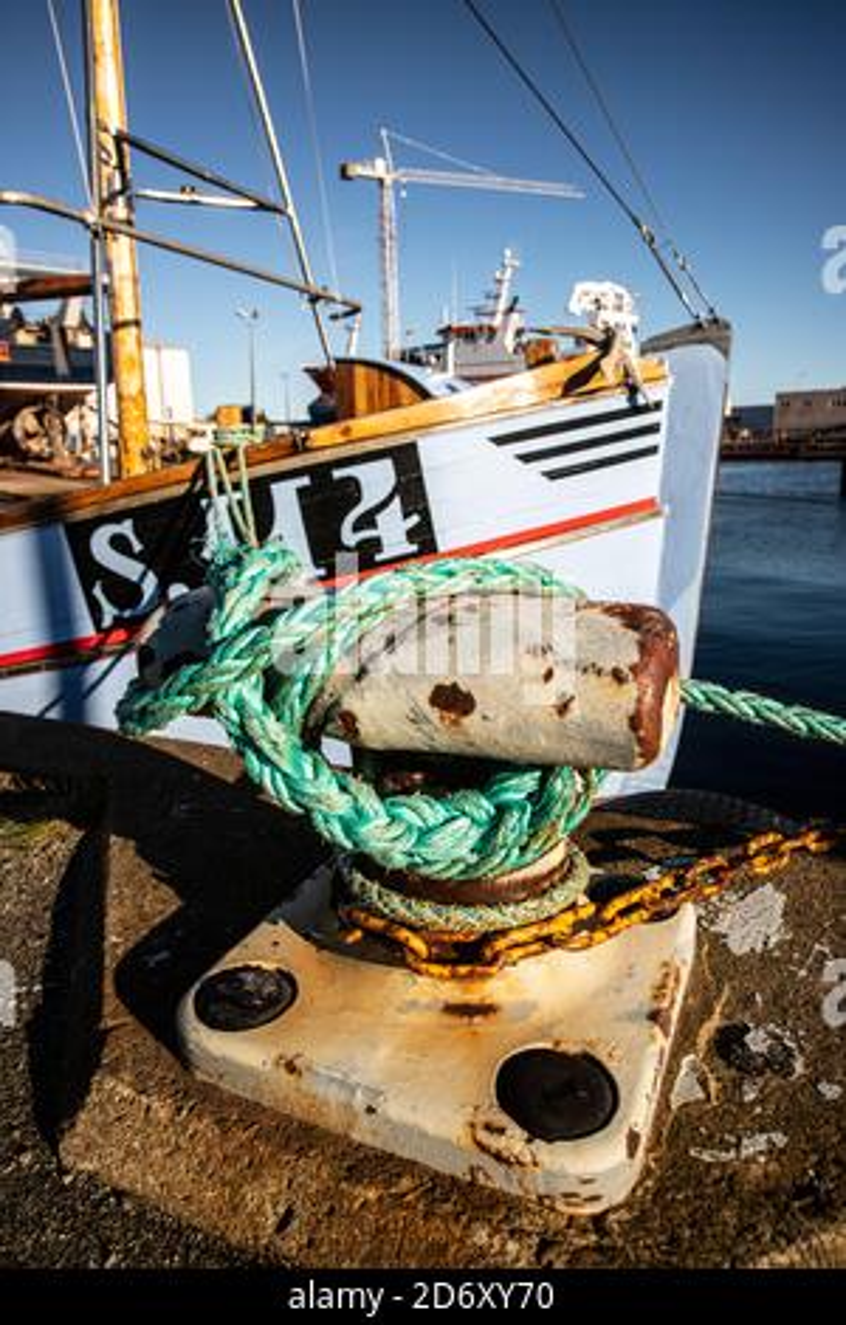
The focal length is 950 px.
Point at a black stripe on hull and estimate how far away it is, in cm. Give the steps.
Position in the image: (576, 424)
Edges: (492, 441), (661, 404)
Size in pixels = sqrt((661 - 492)^2 + (441 - 404)^2) = 173 px
Real size: about 70.9 cm
Distance from the camera = focal length * real size / size in pixels = 950 * 70.9 / 173 = 389.3 cm
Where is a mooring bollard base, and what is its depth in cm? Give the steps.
Position in the image: (449, 1047)
Edges: (184, 1007), (658, 1081)
Size in pixels = sqrt((658 - 184)^2 + (1081 - 1007)^2) = 480 px
Real size: about 50.7 cm
Distance from the camera = focal length * real size / size in pixels = 950 * 50.7 / 480 = 100.3 cm
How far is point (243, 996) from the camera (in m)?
1.076
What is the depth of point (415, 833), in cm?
101.0
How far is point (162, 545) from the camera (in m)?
3.663
